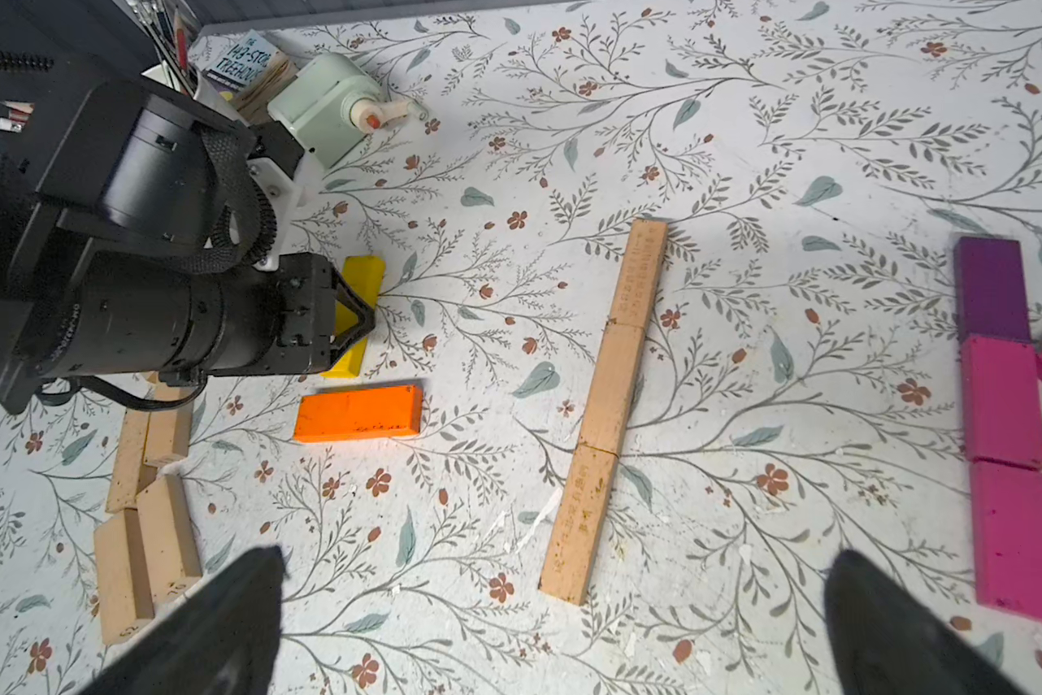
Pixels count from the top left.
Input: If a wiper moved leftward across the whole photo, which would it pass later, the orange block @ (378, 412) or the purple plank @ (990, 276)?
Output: The orange block.
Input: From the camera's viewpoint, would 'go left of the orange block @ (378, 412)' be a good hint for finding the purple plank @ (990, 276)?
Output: No.
